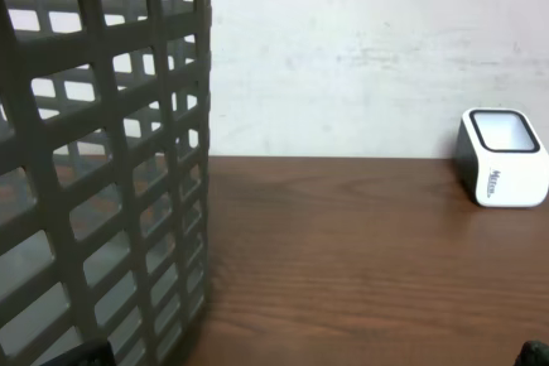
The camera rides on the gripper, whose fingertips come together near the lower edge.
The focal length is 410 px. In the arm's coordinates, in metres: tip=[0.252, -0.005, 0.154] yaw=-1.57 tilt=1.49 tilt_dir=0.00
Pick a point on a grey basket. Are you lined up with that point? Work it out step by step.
Grey basket: at (29, 71)
Going straight down, the gripper lands: below the image
Gap right in the image ~ -0.080 m
Gap up in the image ~ 0.055 m
Image right, in the arm's axes = (cos(yaw), sin(yaw)) = (cos(-1.57), sin(-1.57)) = (0.001, -1.000)
Image up, in the arm's axes = (-sin(yaw), cos(yaw)) = (1.000, 0.001)
Move = gap right * image right + gap up * image up = -0.080 * (0.001, -1.000) + 0.055 * (1.000, 0.001) = (0.055, 0.080) m
New position = tip + move = (0.252, -0.005) + (0.055, 0.080) = (0.307, 0.075) m
Length of the move = sqrt(0.055**2 + 0.080**2) = 0.097 m
Lined up (within 0.02 m)? 0.097 >= 0.02, so no
